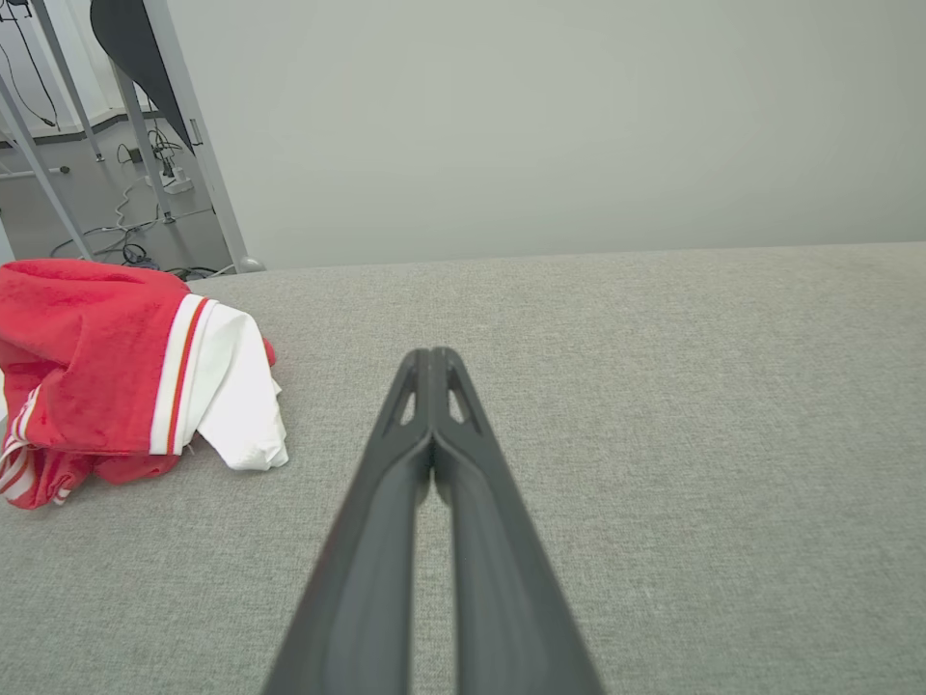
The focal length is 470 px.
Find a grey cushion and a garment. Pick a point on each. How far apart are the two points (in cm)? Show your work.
Grey cushion: pixel (758, 402), depth ~ 27.3 cm
Garment: pixel (132, 360), depth ~ 25.2 cm
Difference across the image ~ 35.6 cm
Depth difference = 27.3 - 25.2 = 2.1 cm
Distance = sqrt(difference across the image**2 + depth difference**2) = sqrt(35.6**2 + 2.1**2) = 35.7 cm
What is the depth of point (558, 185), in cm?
62.2
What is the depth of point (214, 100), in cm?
60.3
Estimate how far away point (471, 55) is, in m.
0.538
